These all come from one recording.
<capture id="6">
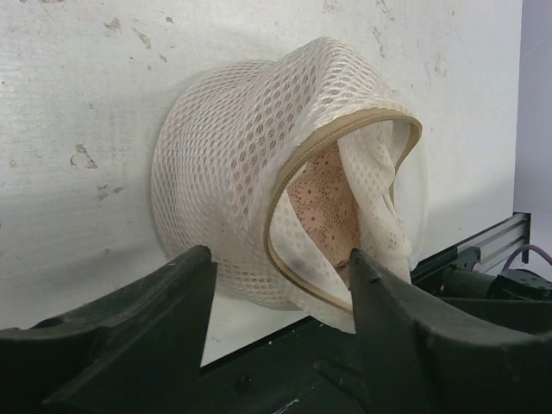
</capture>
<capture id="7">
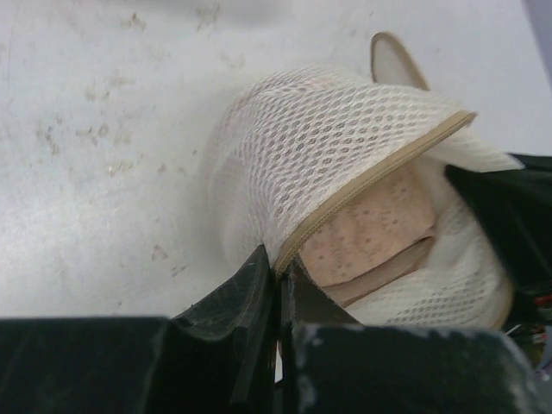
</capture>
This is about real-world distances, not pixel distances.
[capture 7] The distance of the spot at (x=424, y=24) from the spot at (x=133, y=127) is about 388 millimetres.
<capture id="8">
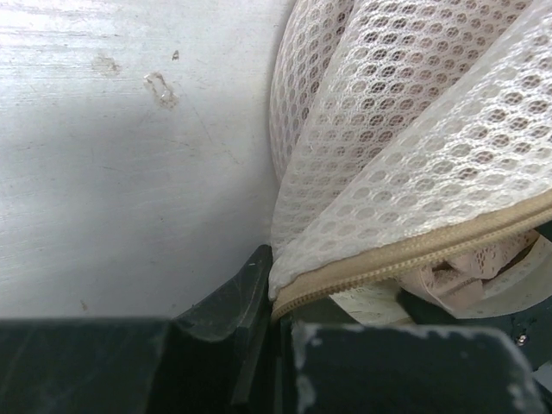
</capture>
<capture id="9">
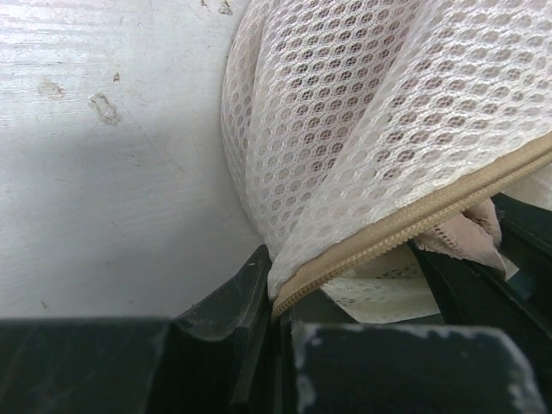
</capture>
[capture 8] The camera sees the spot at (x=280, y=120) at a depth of 122 millimetres.
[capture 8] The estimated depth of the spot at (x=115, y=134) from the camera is 115 millimetres.
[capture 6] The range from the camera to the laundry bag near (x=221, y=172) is 167 millimetres.
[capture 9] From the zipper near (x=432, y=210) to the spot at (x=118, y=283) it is 123 millimetres.
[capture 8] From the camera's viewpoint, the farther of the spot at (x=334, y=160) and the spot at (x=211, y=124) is the spot at (x=211, y=124).
